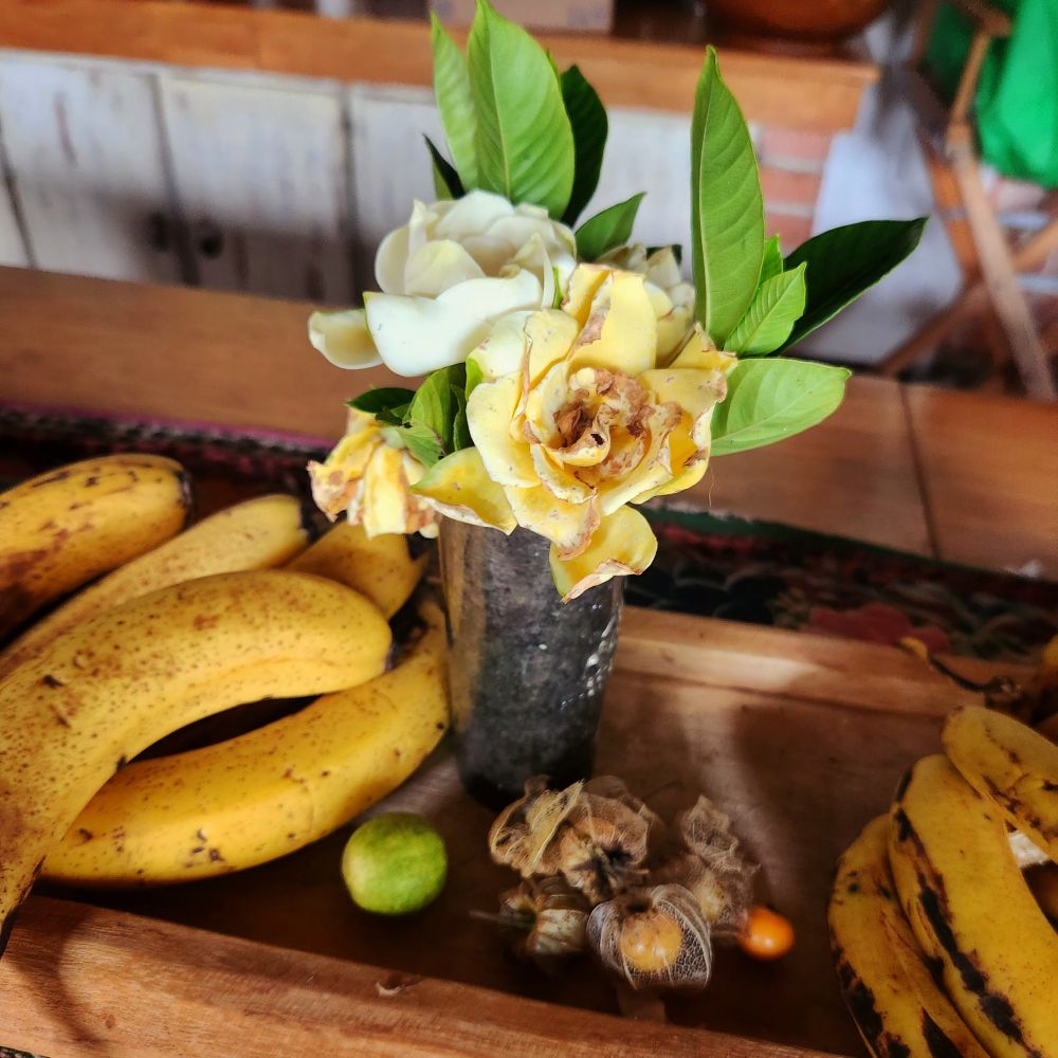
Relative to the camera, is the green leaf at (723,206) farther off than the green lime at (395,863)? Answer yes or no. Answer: No.
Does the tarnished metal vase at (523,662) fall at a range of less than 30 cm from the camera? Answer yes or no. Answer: No.
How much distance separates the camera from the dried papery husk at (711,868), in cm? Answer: About 51.2 cm.
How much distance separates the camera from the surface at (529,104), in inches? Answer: About 17.7 in.
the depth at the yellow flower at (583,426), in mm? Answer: About 438 mm.
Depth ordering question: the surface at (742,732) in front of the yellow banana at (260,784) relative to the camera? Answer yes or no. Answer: No.
